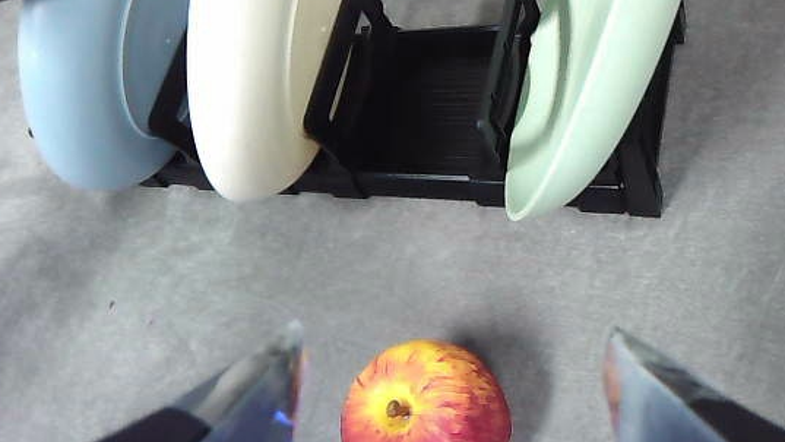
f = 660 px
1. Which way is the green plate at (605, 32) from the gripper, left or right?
The answer is right.
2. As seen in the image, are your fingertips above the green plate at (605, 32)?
No.
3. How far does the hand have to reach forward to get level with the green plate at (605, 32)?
It's 10.1 centimetres.
